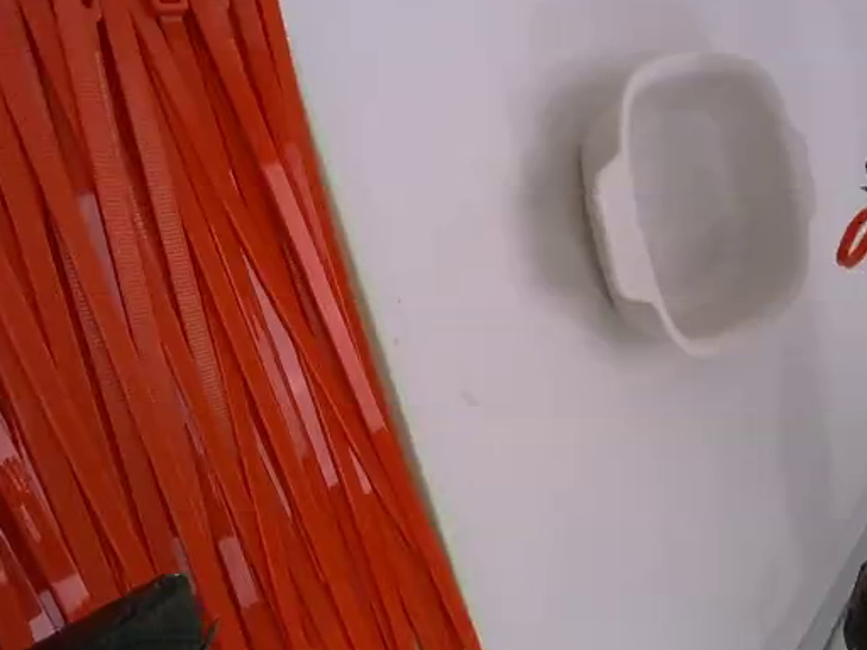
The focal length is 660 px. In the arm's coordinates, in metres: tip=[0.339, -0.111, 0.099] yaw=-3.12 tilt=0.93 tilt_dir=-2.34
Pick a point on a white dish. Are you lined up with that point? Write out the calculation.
White dish: pixel (700, 195)
Spot straight below the gripper: (216, 533)
Offset right in the image ≈ 0.276 m
Offset up in the image ≈ 0.178 m
Image right, in the arm's axes = (cos(yaw), sin(yaw)) = (cos(-3.12), sin(-3.12)) = (-1.000, -0.022)
Image up, in the arm's axes = (-sin(yaw), cos(yaw)) = (0.022, -1.000)
Move = offset right · image right + offset up · image up = 0.276 · (-1.000, -0.022) + 0.178 · (0.022, -1.000) = (-0.272, -0.184) m
Goal = tip + move = (0.339, -0.111) + (-0.272, -0.184) = (0.067, -0.295) m
Distance to move = √((-0.272)² + (-0.184)²) = 0.328 m
Lined up (within 0.02 m)? 0.328 ≥ 0.02, so no
